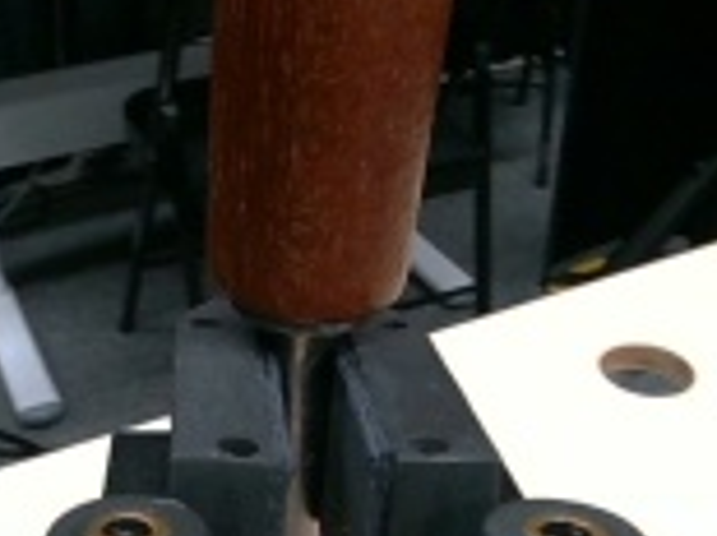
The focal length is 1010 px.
Distance between the handle at <330, 57> and the spot at pixel <113, 196> please
(1) 53 in
(2) 112 in
(3) 77 in
(4) 162 in

(3)

Along the viewing direction, how far away is the handle at <330, 57>?
(1) 2 in
(2) 3 in

(2)

Depth to the spot at pixel <714, 210>, please.
(1) 19 in
(2) 115 in
(3) 34 in
(4) 63 in

(4)

